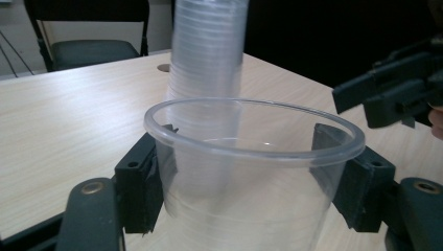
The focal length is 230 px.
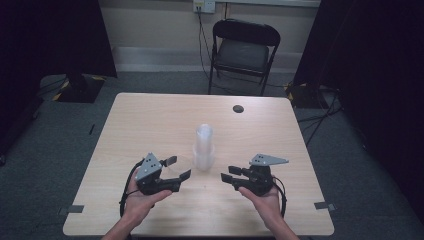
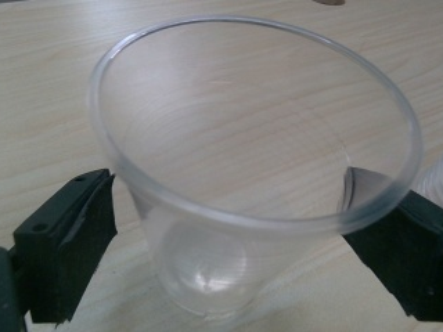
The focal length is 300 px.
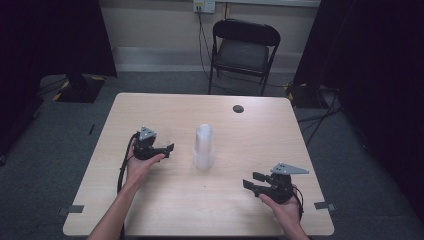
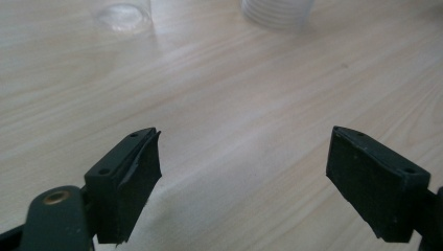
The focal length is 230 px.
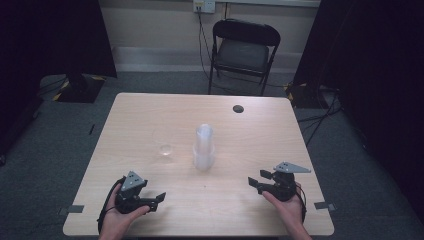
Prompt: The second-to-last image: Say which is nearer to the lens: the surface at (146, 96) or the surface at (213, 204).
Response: That would be the surface at (213, 204).

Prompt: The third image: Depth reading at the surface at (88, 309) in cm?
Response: About 11.6cm.

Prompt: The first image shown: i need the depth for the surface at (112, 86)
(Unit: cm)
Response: Maybe 39.4cm.

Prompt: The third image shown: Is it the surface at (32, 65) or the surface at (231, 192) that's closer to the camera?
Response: The surface at (231, 192), it seems.

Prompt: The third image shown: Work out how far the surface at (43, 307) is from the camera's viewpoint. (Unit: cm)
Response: That's 6.3cm.

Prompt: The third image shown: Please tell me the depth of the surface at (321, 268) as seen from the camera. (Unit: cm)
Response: 14.4cm.

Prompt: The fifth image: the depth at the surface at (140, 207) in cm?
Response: It's about 8.0cm away.

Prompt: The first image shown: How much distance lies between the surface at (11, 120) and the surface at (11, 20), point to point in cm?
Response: That's roughly 116.9cm.

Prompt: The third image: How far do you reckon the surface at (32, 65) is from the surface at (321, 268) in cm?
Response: 23.3cm or so.

